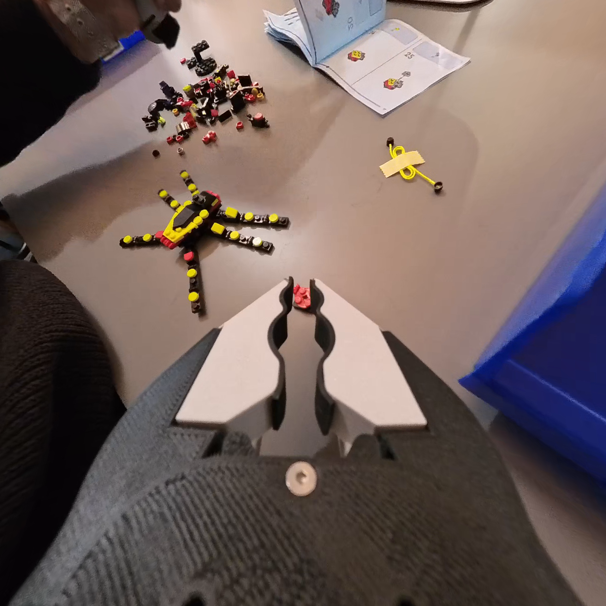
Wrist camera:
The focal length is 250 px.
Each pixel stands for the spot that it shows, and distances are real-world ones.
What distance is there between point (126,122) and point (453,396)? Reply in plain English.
The distance is about 48.3 cm.
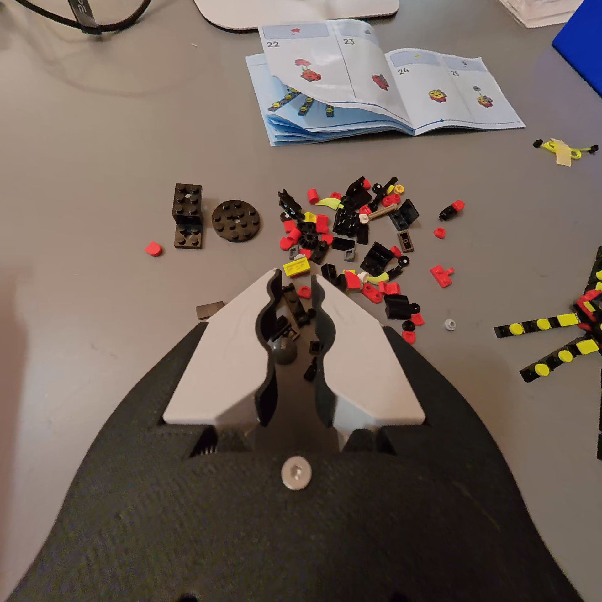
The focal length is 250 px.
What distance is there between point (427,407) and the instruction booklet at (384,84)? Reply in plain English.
The distance is about 26.2 cm.
